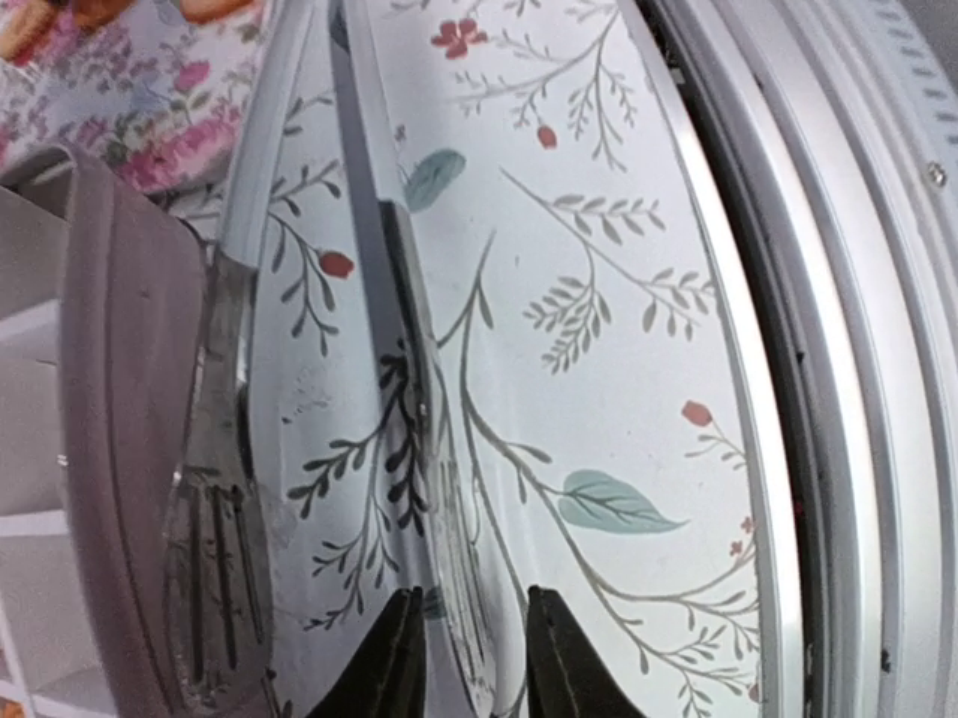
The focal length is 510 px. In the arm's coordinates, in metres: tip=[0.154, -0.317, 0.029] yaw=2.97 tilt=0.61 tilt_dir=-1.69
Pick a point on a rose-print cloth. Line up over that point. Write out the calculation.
Rose-print cloth: at (147, 93)
Going straight down, the gripper lands at: (481, 576)
Offset right in the picture ≈ -0.123 m
Offset up in the picture ≈ 0.156 m
Picture right, in the arm's axes = (cos(yaw), sin(yaw)) = (cos(2.97), sin(2.97)) = (-0.985, 0.171)
Picture up, in the arm's axes = (-sin(yaw), cos(yaw)) = (-0.171, -0.985)
Move = offset right · picture right + offset up · picture up = -0.123 · (-0.985, 0.171) + 0.156 · (-0.171, -0.985) = (0.094, -0.175) m
Target = tip + move = (0.154, -0.317) + (0.094, -0.175) = (0.248, -0.492) m
Distance to move = √(0.094² + (-0.175)²) = 0.199 m
Lined up already (within 0.02 m)? 0.199 ≥ 0.02, so no
